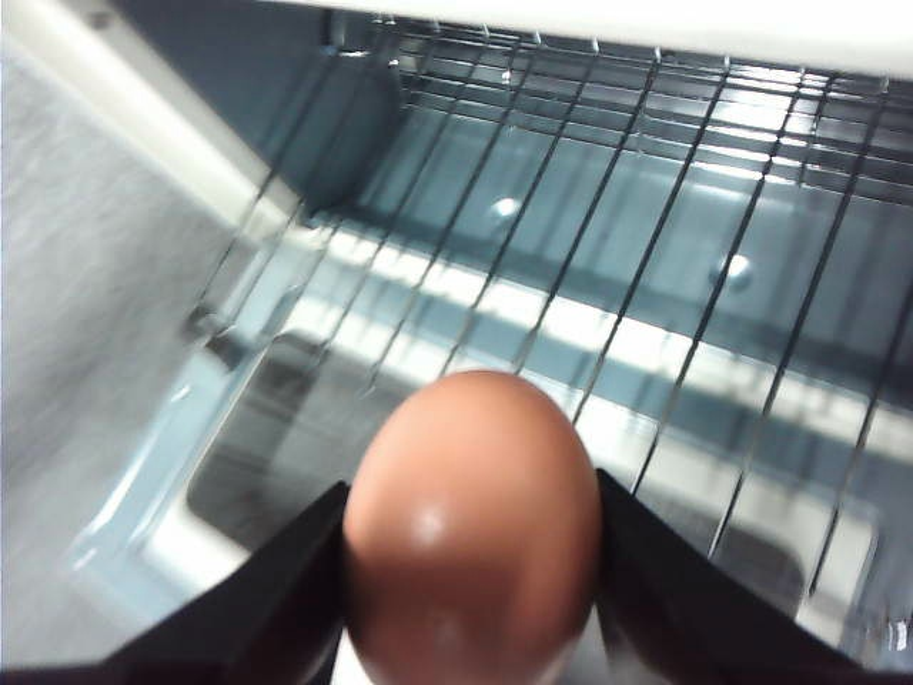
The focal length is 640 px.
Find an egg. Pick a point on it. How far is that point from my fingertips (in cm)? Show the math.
Where the fingertips would meet: pixel (473, 494), depth ≈ 12.3 cm
Egg: pixel (471, 521), depth ≈ 8.8 cm
Forward = object depth − fingertip depth = 8.8 − 12.3 = -3.5 cm
Right of the fingertips ≈ 0.0 cm
Down from the fingertips ≈ -0.5 cm
Straight-line distance = √(forward² + right² + down²) = √((-3.5)² + 0.0² + (-0.5)²) = 3.5 cm
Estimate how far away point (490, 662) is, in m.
0.087
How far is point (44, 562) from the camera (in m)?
0.332
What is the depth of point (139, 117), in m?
0.231
